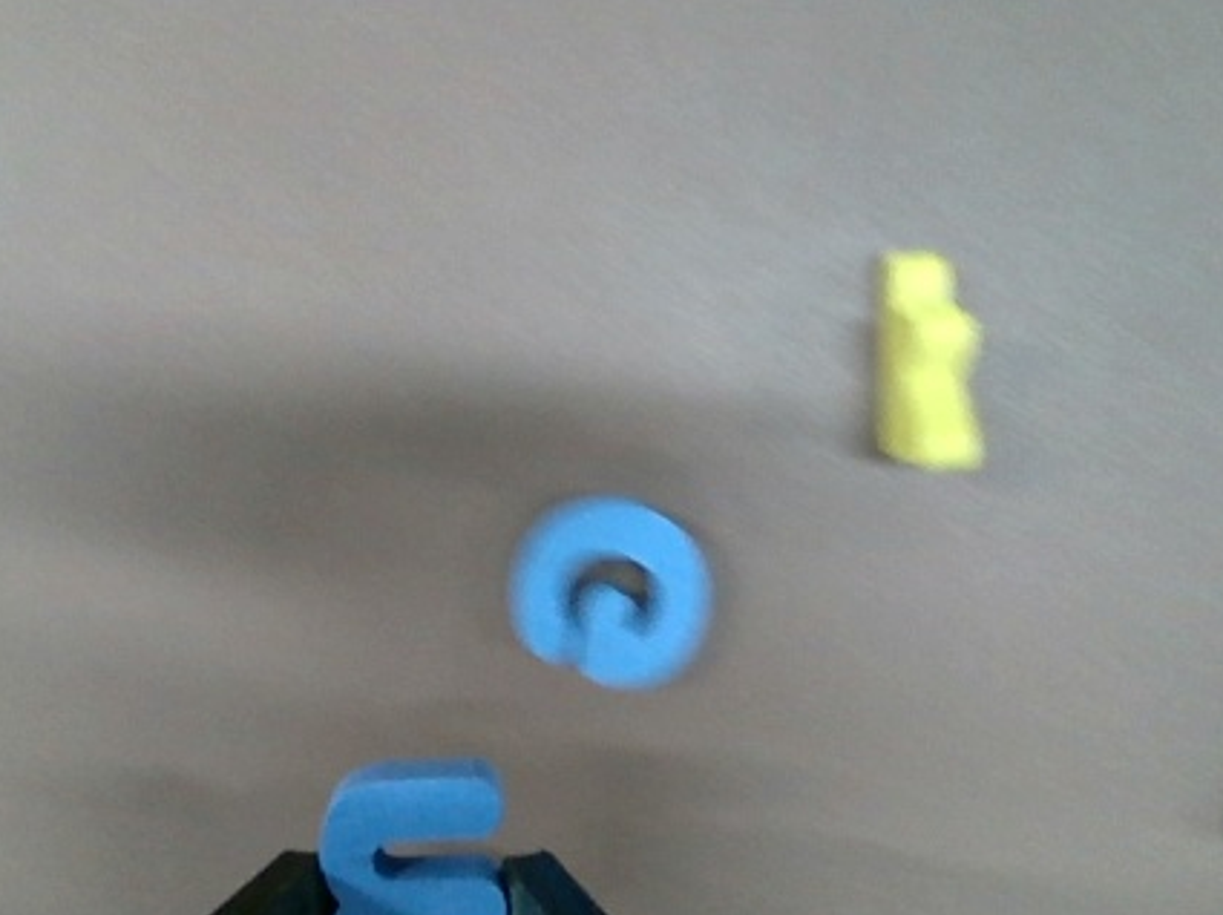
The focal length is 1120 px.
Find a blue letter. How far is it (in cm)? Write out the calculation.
Location: (410, 902)
Opposite edges: (335, 909), (504, 899)
Span in pixels = sqrt((504 - 335)^2 + (909 - 899)^2) = 169 px
True span: about 2.2 cm
Distance = focal length * true span / span in pixels = 1120 * 2.2 / 169 = 14.6 cm
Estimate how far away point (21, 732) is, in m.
0.208
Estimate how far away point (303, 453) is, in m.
0.197
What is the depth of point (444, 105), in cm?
18.9
